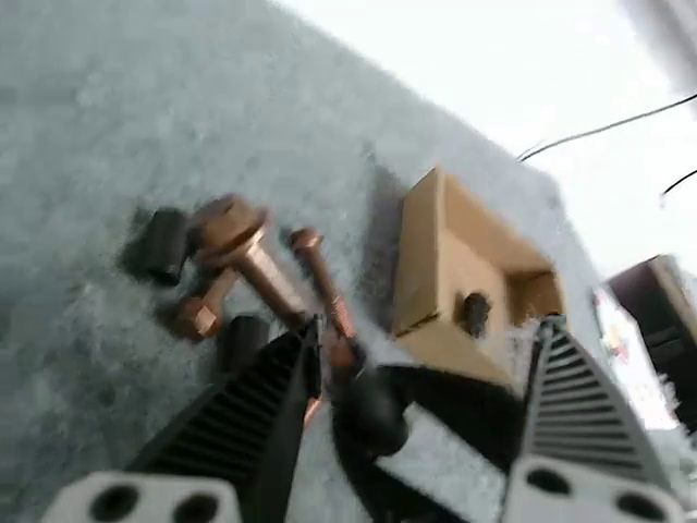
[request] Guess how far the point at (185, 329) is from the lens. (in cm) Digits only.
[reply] 19.9
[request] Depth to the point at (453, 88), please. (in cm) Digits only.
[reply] 56.0
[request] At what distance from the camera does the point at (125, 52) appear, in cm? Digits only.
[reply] 27.0
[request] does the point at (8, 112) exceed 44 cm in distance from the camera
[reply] no
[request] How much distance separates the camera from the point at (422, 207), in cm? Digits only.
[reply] 35.8
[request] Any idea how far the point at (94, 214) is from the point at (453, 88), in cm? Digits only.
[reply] 45.6
